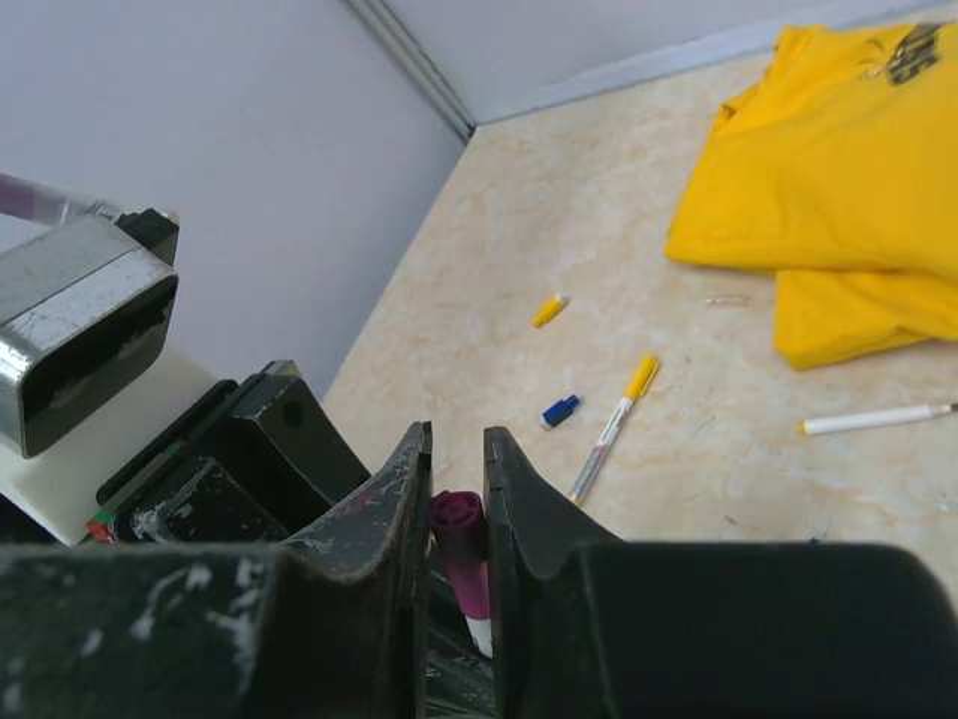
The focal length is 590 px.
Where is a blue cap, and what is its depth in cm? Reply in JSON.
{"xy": [560, 409], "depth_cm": 50.6}
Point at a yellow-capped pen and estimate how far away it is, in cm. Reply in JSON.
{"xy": [618, 415], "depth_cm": 47.0}
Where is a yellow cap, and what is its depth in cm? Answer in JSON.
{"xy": [550, 310], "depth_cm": 58.2}
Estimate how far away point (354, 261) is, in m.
0.86
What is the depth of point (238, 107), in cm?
72.8
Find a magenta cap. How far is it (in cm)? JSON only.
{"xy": [457, 517], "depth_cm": 12.8}
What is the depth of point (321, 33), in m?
0.79
